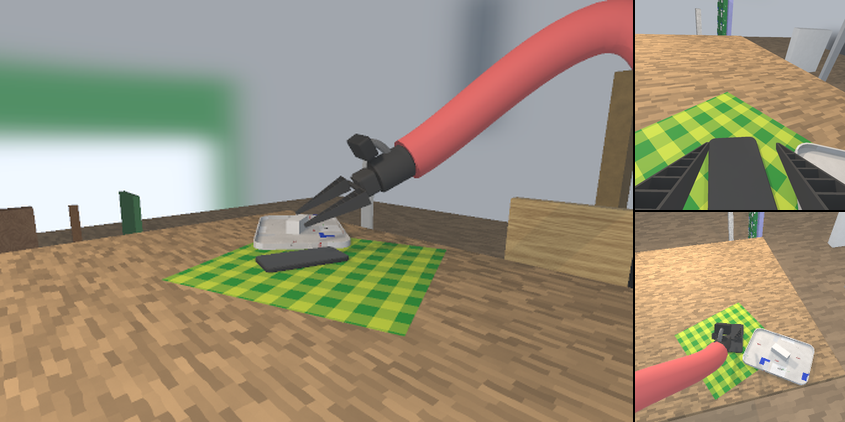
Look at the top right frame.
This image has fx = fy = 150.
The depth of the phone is seven inches.
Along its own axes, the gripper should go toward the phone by zero inches to the left and two inches down.
